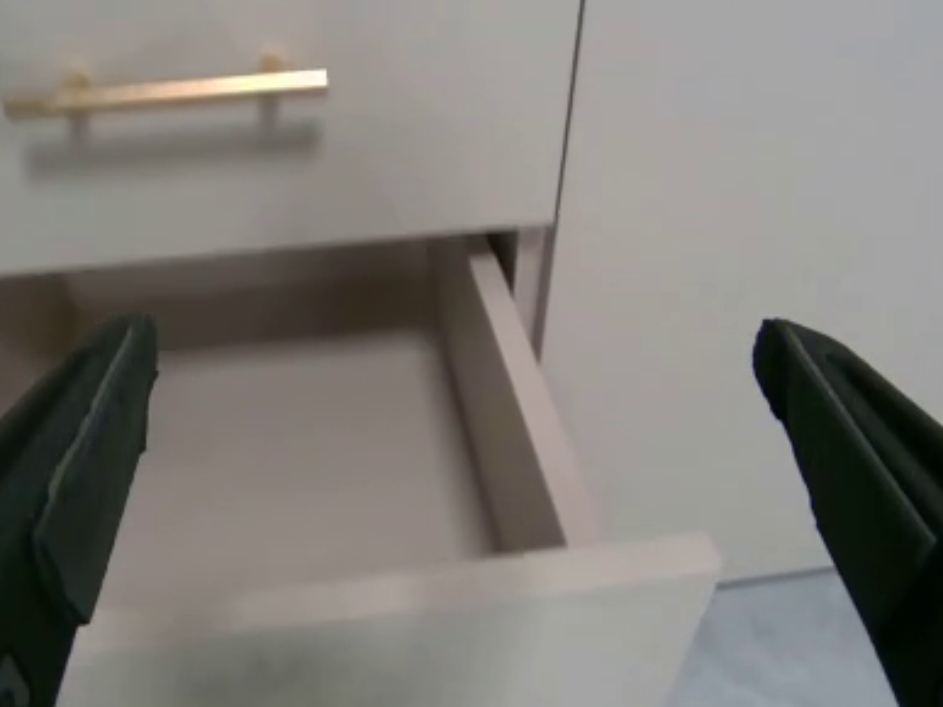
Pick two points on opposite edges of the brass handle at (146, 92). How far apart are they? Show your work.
Actual size: about 14.1 cm
Opposite edges: (3, 102), (326, 80)
Size in pixels = sqrt((326 - 3)^2 + (102 - 80)^2) = 324 px
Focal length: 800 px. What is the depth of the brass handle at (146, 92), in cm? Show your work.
Depth = focal length * actual size / size in pixels = 800 * 14.1 / 324 = 34.8 cm
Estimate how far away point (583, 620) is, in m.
0.30
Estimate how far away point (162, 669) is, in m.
0.29
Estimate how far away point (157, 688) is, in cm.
29.3
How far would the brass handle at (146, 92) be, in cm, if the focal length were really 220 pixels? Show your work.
Depth = focal length * actual size / size in pixels = 220 * 14.1 / 324 = 9.6 cm
